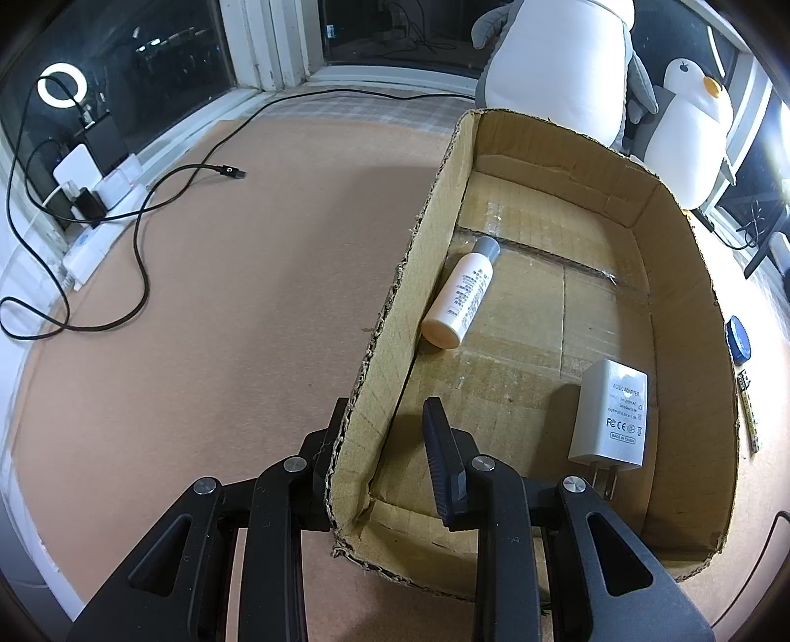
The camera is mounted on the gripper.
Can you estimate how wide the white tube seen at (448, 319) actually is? ~1.9cm
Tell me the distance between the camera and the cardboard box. ~16.9cm
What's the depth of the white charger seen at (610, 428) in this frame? ~9.8cm
